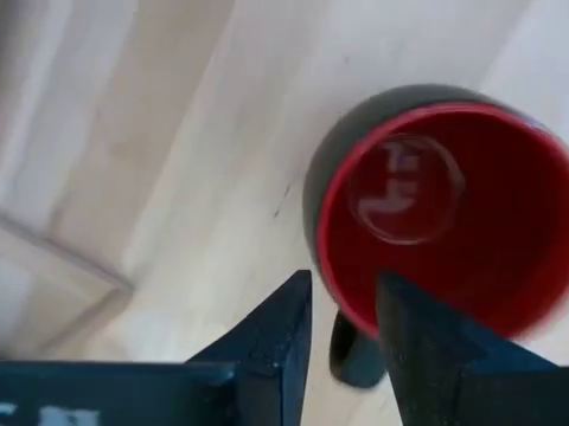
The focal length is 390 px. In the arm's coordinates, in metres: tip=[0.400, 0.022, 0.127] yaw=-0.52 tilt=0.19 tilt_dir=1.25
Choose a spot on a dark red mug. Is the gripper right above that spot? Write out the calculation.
Dark red mug: pixel (447, 205)
Where the gripper would land: (339, 263)
Gap right in the image ≈ 0.062 m
Gap up in the image ≈ 0.009 m
Image right, in the arm's axes = (cos(yaw), sin(yaw)) = (cos(-0.52), sin(-0.52)) = (0.868, -0.497)
Image up, in the arm's axes = (-sin(yaw), cos(yaw)) = (0.497, 0.868)
Move = gap right × image right + gap up × image up = 0.062 × (0.868, -0.497) + 0.009 × (0.497, 0.868) = (0.058, -0.023) m
Goal = tip + move = (0.400, 0.022) + (0.058, -0.023) = (0.458, -0.001) m
Distance to move = √(0.058² + (-0.023)²) = 0.062 m
Lined up (within 0.02 m)? 0.062 ≥ 0.02, so no
